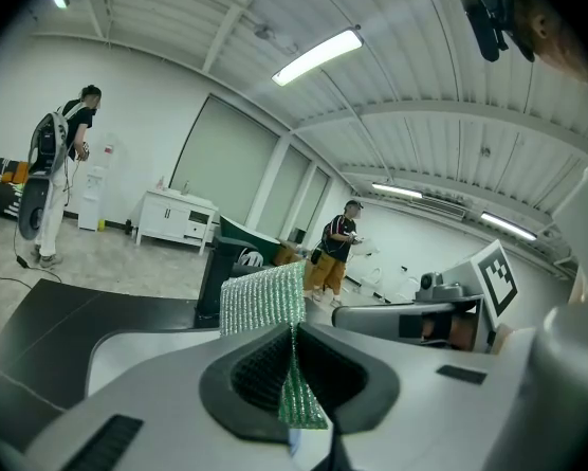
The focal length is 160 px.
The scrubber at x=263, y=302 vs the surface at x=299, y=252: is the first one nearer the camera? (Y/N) Y
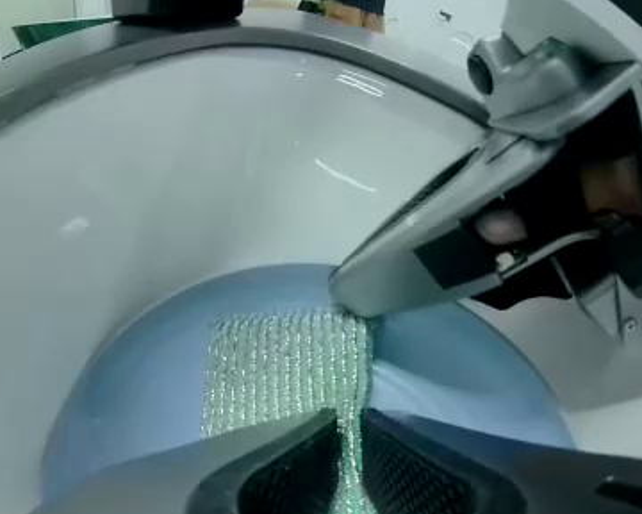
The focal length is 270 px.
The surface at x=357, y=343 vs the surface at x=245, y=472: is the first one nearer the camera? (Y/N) N
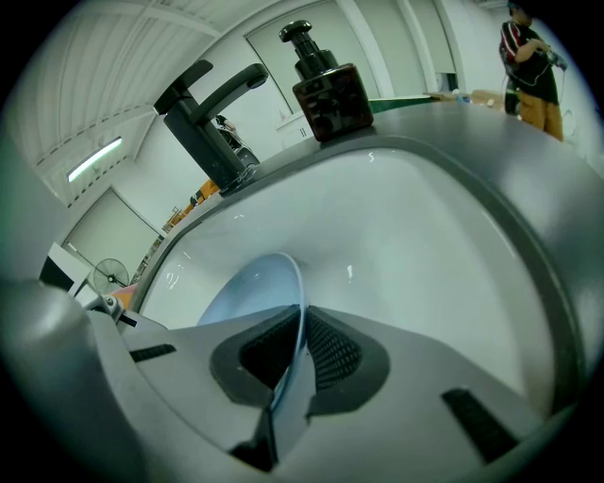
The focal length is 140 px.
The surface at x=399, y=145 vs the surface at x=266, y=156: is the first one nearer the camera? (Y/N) Y
